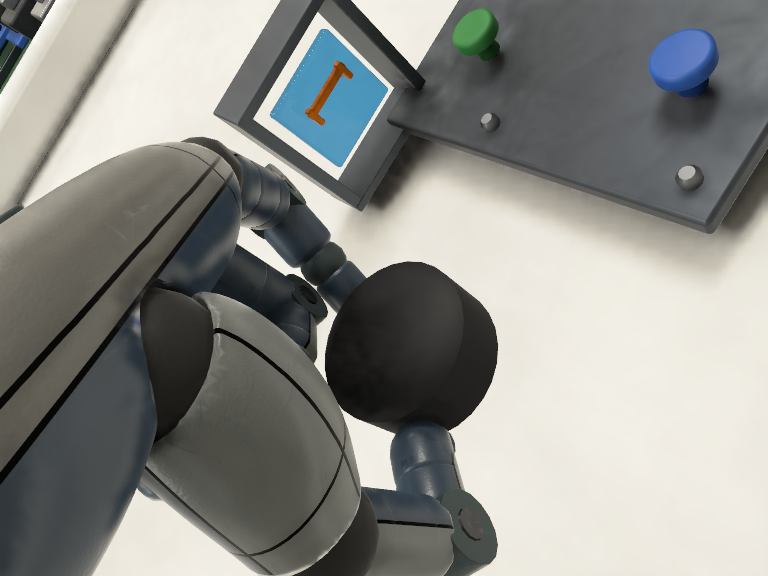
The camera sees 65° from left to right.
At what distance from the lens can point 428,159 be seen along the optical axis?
0.595 m

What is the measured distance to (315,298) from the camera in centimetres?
16.9

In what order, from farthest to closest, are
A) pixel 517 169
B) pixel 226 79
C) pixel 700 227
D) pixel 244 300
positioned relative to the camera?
pixel 226 79
pixel 517 169
pixel 700 227
pixel 244 300

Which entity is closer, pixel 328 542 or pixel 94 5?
pixel 328 542

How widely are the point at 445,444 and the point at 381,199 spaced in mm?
492

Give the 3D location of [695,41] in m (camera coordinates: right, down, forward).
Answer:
(0.197, -0.156, 0.380)

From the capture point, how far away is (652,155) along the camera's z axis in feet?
1.338

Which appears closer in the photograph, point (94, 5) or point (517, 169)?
point (517, 169)

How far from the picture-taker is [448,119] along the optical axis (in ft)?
1.779

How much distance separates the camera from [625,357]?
40.9 centimetres

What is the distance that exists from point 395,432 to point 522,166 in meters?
0.363

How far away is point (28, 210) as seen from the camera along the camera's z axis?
8.7 cm

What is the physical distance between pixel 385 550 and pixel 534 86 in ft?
1.499

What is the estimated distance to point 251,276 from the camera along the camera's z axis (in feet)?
0.496

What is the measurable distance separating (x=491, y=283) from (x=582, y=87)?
167 mm

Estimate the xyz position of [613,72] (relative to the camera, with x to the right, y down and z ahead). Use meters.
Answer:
(0.172, -0.162, 0.451)

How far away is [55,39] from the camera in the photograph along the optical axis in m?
1.258

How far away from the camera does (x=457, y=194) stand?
1.821ft

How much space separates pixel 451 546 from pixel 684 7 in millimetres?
451

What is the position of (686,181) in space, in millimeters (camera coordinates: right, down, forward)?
(190, -67, 378)

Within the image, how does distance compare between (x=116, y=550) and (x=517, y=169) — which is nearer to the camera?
(x=517, y=169)

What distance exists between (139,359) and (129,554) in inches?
27.60

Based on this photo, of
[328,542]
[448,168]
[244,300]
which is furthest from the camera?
[448,168]
